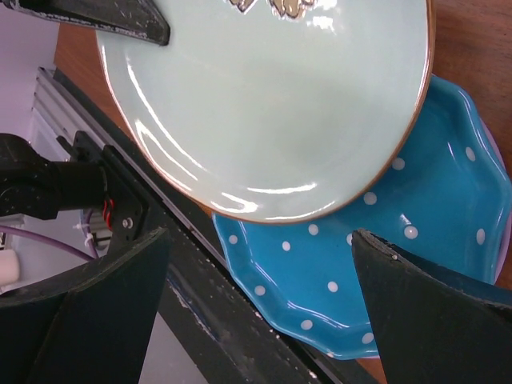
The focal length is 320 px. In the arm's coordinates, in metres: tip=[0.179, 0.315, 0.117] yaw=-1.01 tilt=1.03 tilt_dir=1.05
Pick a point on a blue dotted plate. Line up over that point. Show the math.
Blue dotted plate: pixel (440, 203)
Spot straight below the gripper: (333, 222)
Error right in the image: about 0.063 m
Error up in the image: about 0.014 m
Image right, in the arm's axes = (cos(yaw), sin(yaw)) = (cos(-1.01), sin(-1.01)) = (0.532, -0.847)
Image up, in the arm's axes = (-sin(yaw), cos(yaw)) = (0.847, 0.532)
Move = error right * image right + error up * image up = 0.063 * (0.532, -0.847) + 0.014 * (0.847, 0.532) = (0.045, -0.046) m
Target = tip + move = (0.179, 0.315) + (0.045, -0.046) = (0.224, 0.269) m
Distance to move = sqrt(0.045^2 + (-0.046)^2) = 0.064 m
Lined up before the move (within 0.02 m)? 0.064 >= 0.02, so no
